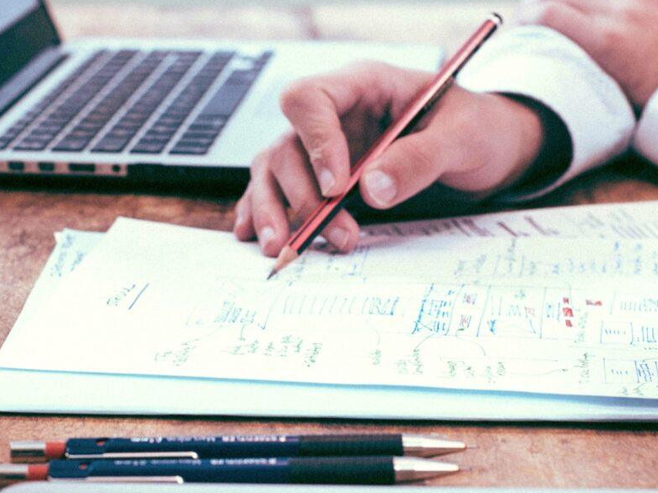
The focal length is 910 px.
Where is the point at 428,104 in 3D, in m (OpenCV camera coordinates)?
(0.06, -0.09, 0.60)

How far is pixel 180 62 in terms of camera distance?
865 mm

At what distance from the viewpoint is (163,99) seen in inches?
30.5

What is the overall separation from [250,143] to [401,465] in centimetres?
35

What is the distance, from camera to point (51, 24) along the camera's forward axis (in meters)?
0.94

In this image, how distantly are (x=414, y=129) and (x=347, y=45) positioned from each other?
0.34 metres

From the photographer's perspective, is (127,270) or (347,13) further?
(347,13)

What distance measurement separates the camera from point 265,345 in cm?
47

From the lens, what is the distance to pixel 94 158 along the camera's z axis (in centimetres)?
67

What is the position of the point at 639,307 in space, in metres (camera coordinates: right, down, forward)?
(0.17, 0.03, 0.50)

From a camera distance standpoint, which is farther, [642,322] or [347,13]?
[347,13]

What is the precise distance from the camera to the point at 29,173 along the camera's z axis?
0.68 m

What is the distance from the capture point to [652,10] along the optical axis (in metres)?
0.81

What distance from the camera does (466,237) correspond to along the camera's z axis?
0.60m

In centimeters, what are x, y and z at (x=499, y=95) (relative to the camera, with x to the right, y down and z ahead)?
(13, -11, 69)

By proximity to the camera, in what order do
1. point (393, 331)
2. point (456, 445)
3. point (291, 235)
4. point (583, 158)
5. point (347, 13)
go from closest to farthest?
point (456, 445)
point (393, 331)
point (291, 235)
point (583, 158)
point (347, 13)

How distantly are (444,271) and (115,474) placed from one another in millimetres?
240

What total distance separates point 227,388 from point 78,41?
24.5 inches

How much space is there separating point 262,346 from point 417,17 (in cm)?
73

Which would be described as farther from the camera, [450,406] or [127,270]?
[127,270]

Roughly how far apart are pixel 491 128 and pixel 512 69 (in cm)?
11

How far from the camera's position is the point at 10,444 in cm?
41

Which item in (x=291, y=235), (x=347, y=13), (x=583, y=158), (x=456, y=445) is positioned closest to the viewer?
(x=456, y=445)
